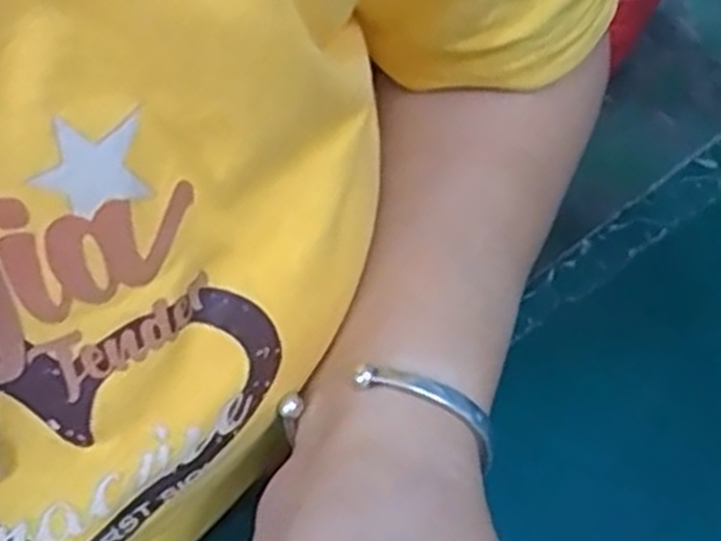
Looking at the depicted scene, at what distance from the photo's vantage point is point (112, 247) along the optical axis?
0.175m

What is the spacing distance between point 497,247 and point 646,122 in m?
1.290

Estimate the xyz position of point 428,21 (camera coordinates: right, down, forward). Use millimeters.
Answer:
(18, -65, 219)

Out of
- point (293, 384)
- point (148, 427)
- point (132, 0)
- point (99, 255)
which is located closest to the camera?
point (132, 0)

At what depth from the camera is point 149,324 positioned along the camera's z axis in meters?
0.189

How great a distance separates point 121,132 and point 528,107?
0.136m

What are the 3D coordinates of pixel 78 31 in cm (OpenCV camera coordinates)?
(-4.7, -4.0, 14.8)

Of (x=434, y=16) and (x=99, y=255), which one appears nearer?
(x=99, y=255)

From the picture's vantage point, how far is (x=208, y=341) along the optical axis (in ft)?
0.660

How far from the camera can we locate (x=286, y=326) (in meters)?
0.213

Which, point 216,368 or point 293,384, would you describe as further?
point 293,384

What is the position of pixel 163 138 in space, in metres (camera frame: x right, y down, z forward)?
(-0.037, -0.026, 0.169)

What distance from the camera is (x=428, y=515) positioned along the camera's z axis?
181 mm

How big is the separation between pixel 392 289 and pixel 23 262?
0.293ft

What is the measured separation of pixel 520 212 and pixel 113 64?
130 mm

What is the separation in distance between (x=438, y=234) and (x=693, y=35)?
148.1cm

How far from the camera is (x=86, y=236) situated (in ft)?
0.563

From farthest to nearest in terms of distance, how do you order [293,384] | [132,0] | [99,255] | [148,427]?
[293,384] > [148,427] > [99,255] > [132,0]

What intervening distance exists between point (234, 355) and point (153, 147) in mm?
58

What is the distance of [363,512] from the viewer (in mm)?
177

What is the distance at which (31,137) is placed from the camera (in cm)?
15.8

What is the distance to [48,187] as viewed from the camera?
16.4 centimetres

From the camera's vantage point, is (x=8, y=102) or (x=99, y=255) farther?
(x=99, y=255)
